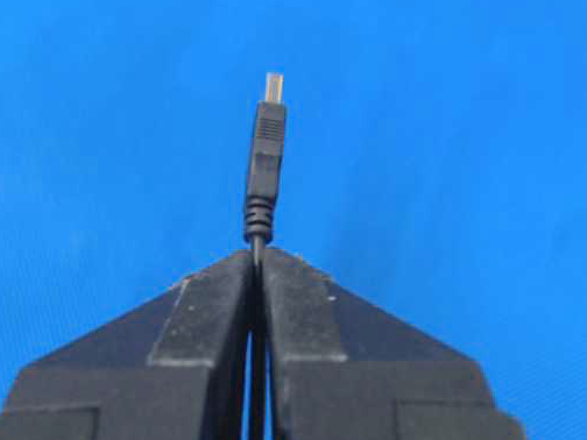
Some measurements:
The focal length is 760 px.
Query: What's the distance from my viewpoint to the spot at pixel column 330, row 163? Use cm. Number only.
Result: 24.7
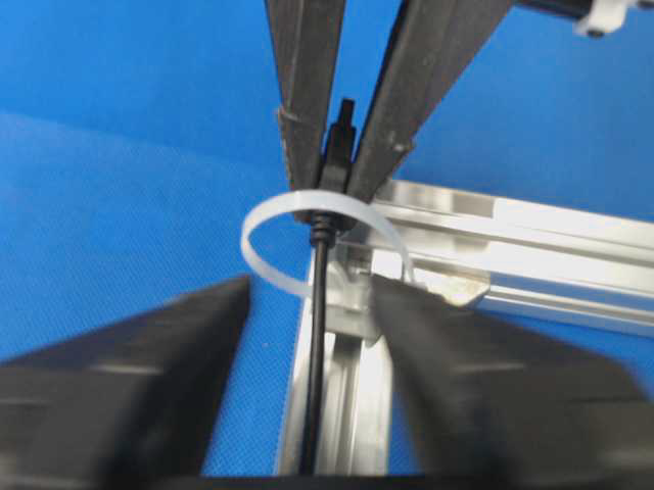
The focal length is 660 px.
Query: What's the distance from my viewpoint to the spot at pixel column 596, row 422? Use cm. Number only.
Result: 7.9
